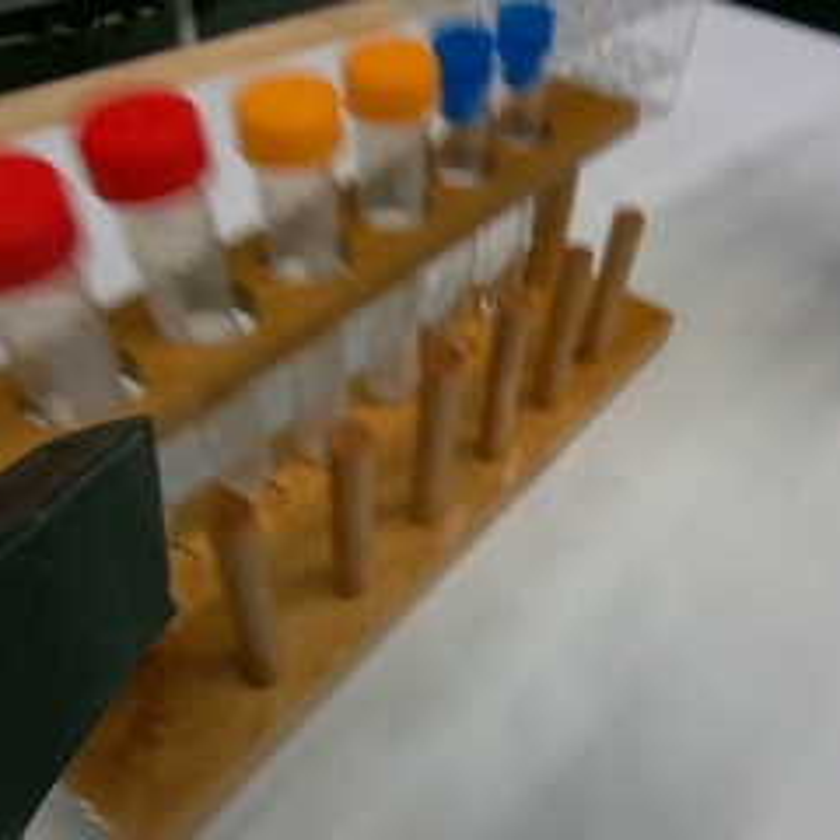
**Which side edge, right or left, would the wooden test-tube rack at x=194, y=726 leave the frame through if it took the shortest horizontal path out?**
left

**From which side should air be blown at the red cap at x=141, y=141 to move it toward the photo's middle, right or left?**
left

